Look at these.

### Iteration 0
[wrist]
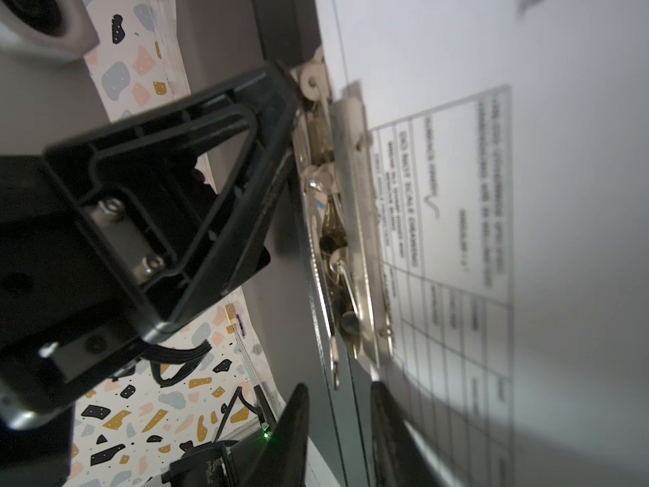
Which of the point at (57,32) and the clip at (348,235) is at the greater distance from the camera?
point at (57,32)
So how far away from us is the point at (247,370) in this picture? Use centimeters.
60.4
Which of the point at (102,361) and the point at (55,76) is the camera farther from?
point at (55,76)

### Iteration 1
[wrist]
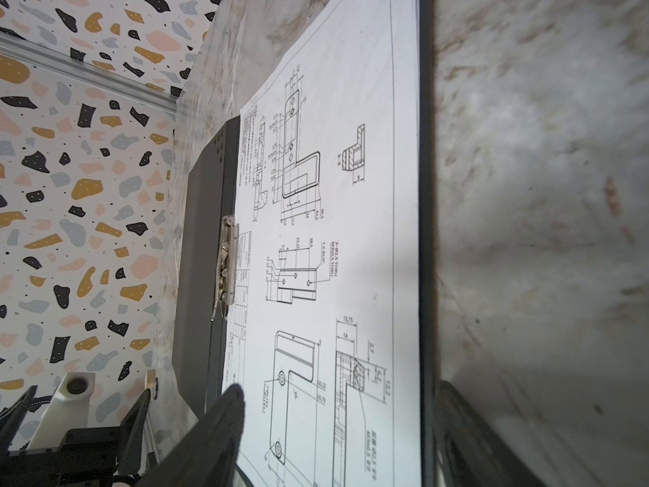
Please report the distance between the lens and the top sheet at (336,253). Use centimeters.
14.7
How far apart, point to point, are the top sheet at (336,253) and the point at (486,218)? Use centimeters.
7.8
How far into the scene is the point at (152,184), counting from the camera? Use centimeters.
75.2
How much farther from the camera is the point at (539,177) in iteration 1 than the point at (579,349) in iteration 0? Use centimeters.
3.7
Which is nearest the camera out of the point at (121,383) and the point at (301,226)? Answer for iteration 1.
point at (301,226)

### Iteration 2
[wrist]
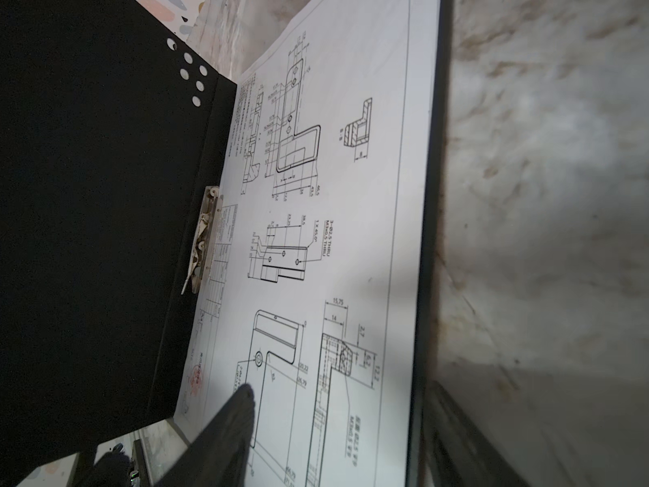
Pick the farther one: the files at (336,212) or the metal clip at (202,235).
metal clip
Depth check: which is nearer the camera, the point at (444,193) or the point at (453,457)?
point at (453,457)
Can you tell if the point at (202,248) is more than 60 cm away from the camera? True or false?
False
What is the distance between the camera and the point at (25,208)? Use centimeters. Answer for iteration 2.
18.0

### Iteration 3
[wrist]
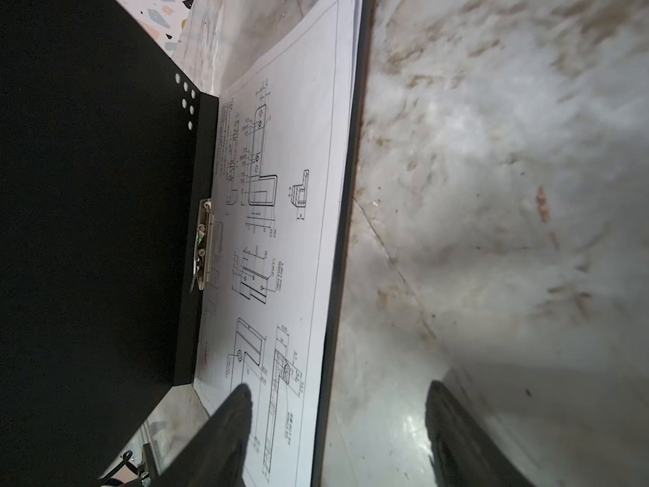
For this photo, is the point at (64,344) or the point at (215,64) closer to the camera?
point at (64,344)
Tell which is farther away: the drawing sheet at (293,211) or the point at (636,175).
drawing sheet at (293,211)
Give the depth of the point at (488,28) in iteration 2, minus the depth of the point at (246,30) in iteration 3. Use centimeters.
-16.4
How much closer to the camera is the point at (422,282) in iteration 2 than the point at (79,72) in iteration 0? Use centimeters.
2.9

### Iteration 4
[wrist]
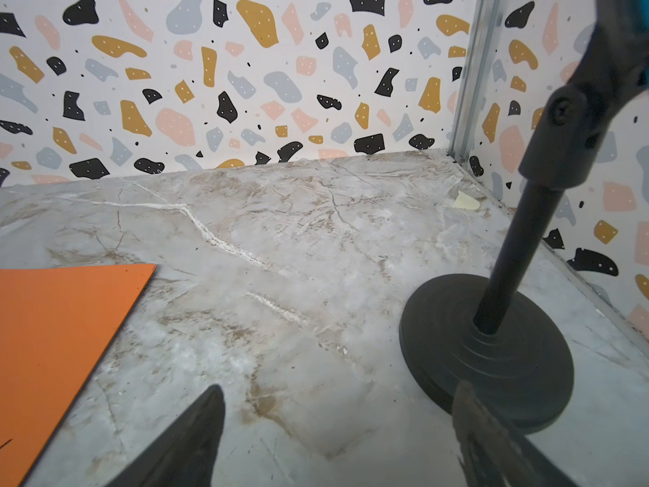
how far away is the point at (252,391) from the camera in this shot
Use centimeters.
19.1
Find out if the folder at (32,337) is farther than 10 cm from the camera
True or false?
True
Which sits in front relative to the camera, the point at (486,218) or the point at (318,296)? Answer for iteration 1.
point at (486,218)
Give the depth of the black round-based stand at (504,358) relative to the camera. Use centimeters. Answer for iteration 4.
16.9

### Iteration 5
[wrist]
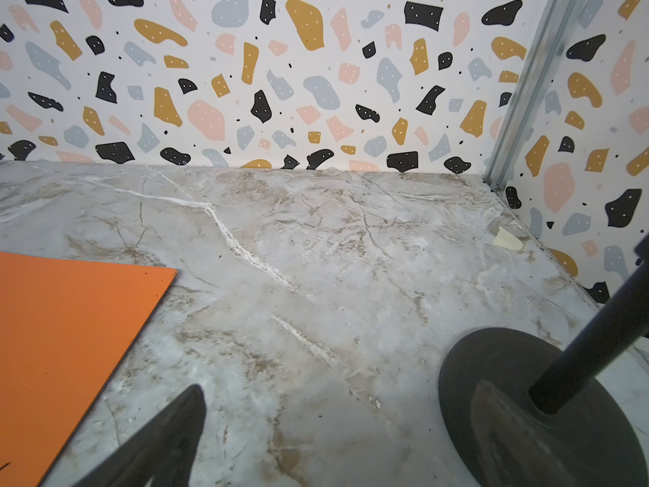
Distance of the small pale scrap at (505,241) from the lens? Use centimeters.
31.7
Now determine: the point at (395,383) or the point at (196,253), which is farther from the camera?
point at (196,253)
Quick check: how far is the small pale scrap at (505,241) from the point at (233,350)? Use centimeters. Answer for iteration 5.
31.7
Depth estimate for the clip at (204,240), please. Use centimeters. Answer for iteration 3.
30.0
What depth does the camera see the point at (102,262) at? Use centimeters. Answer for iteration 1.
68.8
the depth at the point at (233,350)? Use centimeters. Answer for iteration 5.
21.5
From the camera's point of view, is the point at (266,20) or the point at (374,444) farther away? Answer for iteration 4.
point at (266,20)
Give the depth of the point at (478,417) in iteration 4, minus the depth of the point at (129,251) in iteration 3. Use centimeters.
-14.1
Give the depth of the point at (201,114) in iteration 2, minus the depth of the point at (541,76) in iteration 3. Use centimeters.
18.5
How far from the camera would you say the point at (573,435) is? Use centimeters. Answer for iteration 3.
6.5
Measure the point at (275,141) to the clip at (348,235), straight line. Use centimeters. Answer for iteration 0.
3.4
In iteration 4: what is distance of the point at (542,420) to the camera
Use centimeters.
14.8
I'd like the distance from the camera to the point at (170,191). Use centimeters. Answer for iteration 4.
42.4
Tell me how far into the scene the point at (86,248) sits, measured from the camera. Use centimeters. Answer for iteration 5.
30.4
